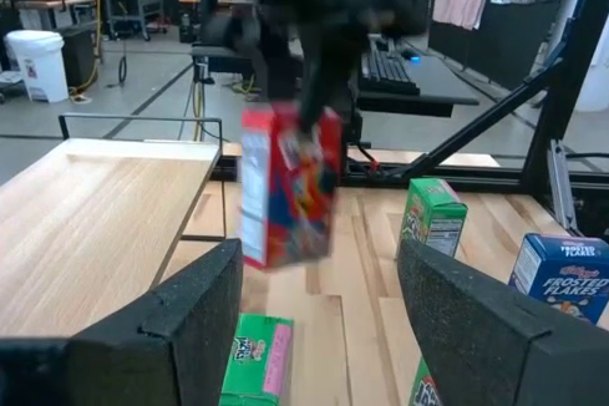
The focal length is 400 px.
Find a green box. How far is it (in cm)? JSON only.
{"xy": [435, 214], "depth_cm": 43.8}
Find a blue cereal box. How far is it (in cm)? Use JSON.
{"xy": [568, 273], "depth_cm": 36.5}
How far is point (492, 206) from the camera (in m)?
0.68
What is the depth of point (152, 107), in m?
3.62
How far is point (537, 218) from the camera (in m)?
0.65
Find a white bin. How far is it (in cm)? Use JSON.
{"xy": [36, 45], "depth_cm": 345.5}
